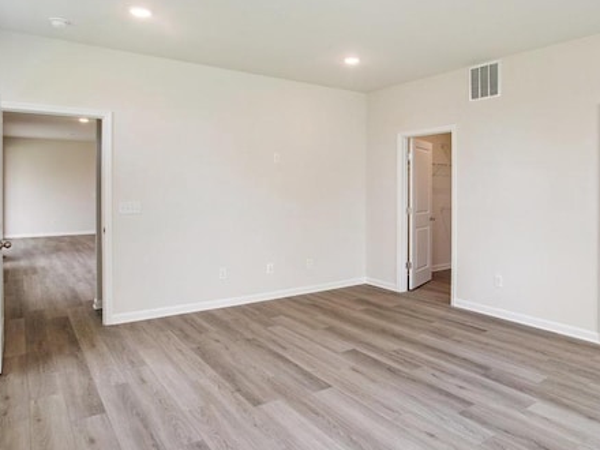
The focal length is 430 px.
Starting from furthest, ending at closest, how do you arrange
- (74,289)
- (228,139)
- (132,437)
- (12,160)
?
(12,160), (74,289), (228,139), (132,437)

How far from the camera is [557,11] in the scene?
3053mm

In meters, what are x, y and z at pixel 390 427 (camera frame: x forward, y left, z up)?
(2.47, -0.53, -1.17)

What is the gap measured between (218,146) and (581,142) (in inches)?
148

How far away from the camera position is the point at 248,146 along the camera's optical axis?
5185 millimetres

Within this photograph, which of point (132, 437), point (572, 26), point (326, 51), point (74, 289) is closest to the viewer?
point (132, 437)

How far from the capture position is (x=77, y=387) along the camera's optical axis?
3.17 metres

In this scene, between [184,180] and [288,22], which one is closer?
[288,22]

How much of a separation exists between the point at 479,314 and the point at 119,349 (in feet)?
11.8

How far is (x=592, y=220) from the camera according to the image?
3610mm

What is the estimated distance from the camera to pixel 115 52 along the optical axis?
441 cm

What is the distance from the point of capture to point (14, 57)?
158 inches

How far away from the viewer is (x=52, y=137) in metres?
12.3

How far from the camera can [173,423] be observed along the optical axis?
8.65 feet

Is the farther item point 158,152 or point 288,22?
point 158,152

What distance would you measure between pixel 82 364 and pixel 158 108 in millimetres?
2587

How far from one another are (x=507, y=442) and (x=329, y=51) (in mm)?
3623

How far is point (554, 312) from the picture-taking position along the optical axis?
3.95 metres

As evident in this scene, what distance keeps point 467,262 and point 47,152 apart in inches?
497

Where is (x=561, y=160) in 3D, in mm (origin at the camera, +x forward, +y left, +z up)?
(3810, -2492, 616)

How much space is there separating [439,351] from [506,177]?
1986mm

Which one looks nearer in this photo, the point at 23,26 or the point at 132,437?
the point at 132,437

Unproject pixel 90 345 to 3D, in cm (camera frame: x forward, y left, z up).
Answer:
(401, 183, -106)
